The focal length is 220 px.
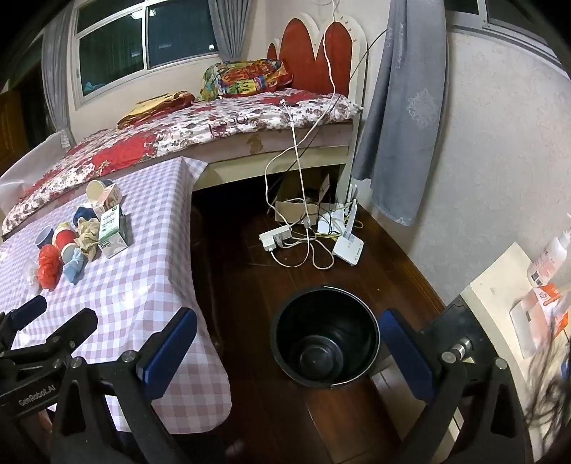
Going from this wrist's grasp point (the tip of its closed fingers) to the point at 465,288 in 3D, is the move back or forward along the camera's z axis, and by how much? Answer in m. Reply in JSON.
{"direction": "forward", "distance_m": 0.119}

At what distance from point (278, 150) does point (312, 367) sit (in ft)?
2.526

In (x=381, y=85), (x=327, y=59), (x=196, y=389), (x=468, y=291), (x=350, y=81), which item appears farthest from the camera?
(x=350, y=81)

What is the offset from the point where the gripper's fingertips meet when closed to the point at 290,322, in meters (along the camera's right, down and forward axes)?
(0.004, 0.157, 0.398)

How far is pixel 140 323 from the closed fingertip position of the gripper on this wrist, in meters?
0.231

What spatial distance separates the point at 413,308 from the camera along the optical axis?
71.2cm

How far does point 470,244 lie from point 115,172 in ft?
3.919

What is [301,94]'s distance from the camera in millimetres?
949

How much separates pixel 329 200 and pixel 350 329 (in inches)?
29.67

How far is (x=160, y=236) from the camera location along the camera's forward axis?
0.341 meters

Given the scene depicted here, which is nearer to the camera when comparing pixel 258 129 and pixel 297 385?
pixel 297 385

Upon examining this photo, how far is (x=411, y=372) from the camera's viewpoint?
2.60 inches

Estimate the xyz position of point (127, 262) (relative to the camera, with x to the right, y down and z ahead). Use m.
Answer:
(-0.275, 0.028, 0.301)

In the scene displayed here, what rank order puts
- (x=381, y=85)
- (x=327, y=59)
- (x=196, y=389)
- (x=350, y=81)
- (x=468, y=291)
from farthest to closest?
1. (x=350, y=81)
2. (x=327, y=59)
3. (x=381, y=85)
4. (x=468, y=291)
5. (x=196, y=389)

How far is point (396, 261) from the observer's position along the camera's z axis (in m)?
0.836

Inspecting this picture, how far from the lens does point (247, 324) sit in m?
0.684

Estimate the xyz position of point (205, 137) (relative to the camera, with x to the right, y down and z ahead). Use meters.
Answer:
(-0.282, -0.366, 0.635)

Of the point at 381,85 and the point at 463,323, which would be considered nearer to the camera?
the point at 463,323

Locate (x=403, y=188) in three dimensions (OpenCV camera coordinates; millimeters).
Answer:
(307, -152, 514)

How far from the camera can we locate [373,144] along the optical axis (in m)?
0.603

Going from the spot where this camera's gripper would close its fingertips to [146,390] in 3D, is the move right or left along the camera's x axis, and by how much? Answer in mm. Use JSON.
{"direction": "left", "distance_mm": 49}

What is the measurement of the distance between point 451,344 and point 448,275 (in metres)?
0.430

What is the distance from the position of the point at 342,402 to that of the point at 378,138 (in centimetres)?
80.7

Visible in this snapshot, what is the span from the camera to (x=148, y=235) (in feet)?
1.130

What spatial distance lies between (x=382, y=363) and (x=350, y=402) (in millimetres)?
168

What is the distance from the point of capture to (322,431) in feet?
1.446

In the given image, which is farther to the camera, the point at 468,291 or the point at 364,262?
the point at 364,262
